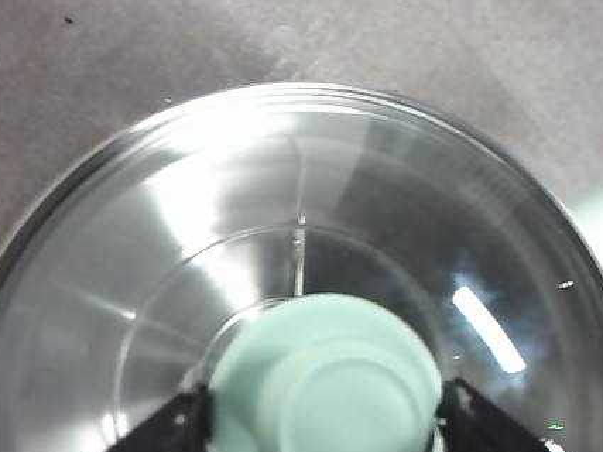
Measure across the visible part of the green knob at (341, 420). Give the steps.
Physical size ≈ 4.2 cm
Edges: (211, 420), (437, 420)
Apparent size = 437 - 211 = 226 px
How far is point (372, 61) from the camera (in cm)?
32.0
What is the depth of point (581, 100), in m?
0.333
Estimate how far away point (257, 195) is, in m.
0.170
